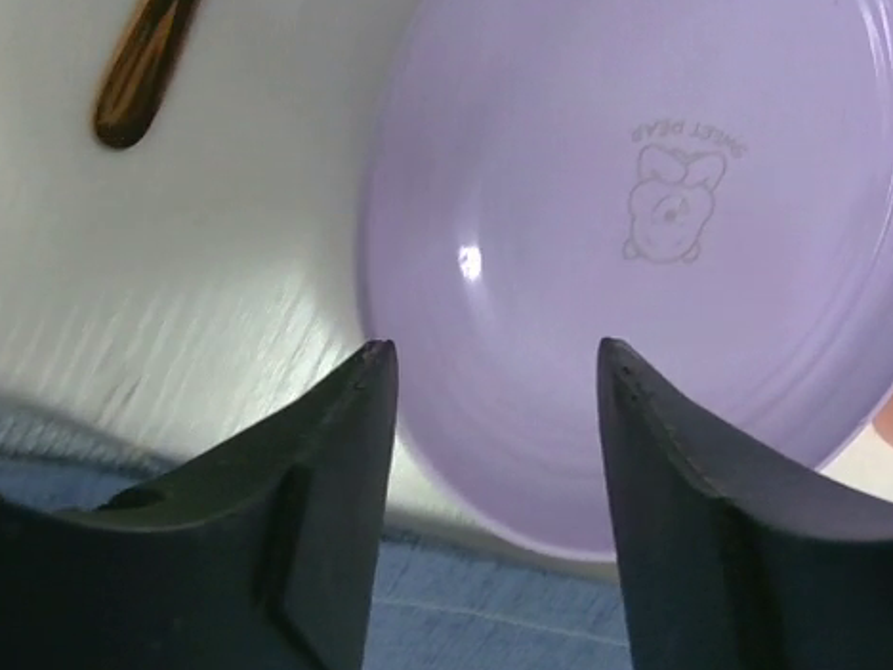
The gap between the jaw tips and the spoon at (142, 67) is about 0.089 m.
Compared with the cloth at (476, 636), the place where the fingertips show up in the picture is higher.
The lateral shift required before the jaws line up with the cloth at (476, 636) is 0.004 m to the left.
